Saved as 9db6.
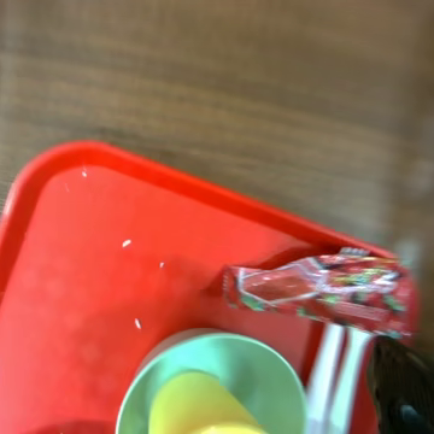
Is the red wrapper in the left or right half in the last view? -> Right
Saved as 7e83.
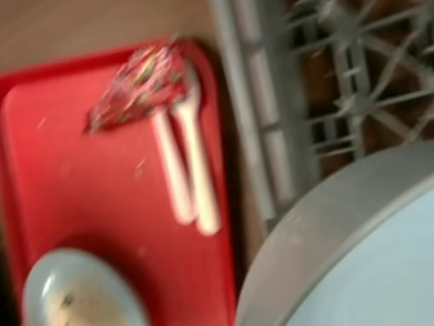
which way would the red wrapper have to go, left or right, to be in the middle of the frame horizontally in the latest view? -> Right
